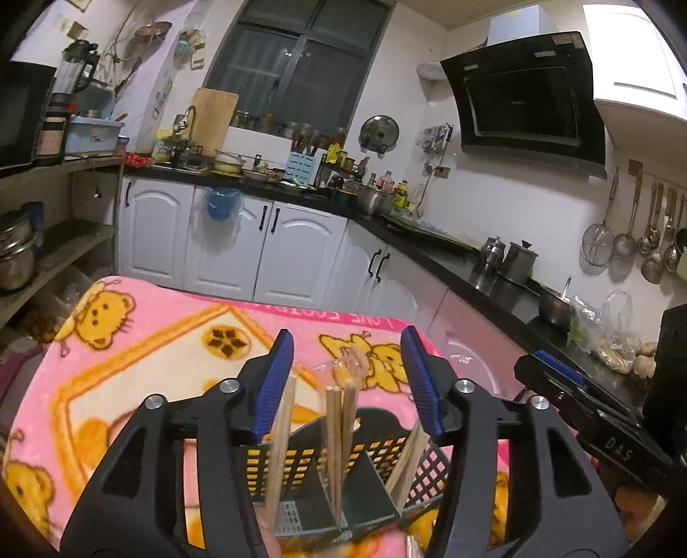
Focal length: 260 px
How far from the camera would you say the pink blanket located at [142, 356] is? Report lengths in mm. approximately 301 millimeters
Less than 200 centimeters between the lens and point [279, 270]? yes
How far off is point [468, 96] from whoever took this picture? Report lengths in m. approximately 1.083 meters
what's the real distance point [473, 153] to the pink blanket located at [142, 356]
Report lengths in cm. approximately 171.6 centimeters
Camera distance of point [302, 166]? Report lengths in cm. approximately 171.0 centimeters
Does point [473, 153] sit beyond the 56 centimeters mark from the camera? yes
